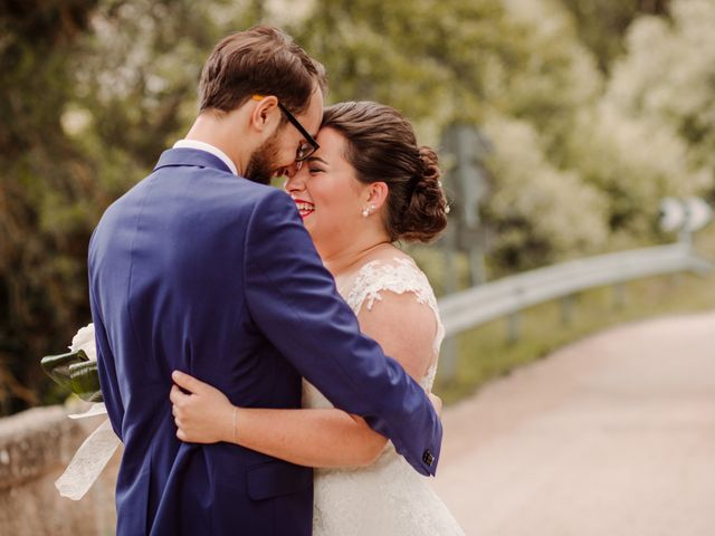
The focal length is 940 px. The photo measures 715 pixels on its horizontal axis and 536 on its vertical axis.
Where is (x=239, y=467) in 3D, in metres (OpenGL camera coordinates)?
(-0.27, -0.46, -2.18)

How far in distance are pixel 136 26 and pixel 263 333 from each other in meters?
8.70

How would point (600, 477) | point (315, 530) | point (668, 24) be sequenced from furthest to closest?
point (668, 24)
point (600, 477)
point (315, 530)

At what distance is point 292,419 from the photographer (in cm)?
220

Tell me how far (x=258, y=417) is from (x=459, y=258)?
13920 millimetres

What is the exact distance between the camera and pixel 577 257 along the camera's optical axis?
17875 mm

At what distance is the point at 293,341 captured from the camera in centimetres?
204

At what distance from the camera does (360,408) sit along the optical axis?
2.10 meters

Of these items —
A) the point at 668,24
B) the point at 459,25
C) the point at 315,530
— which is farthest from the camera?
the point at 668,24

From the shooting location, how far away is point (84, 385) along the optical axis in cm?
268

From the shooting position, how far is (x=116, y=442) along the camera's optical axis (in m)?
2.69

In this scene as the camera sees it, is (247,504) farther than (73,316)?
No

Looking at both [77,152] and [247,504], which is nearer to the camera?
[247,504]

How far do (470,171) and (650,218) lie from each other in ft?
37.5

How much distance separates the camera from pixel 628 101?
87.2 feet

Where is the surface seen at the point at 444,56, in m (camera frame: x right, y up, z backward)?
(1.23, 3.00, -13.35)

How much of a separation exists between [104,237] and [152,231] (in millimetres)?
198

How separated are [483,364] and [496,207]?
7.11 metres

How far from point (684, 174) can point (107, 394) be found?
21.5 meters

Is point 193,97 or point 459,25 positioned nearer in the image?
point 193,97

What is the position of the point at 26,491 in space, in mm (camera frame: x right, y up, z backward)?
(-1459, -987, -4156)

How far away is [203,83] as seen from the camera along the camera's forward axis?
237cm

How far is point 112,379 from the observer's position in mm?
2398
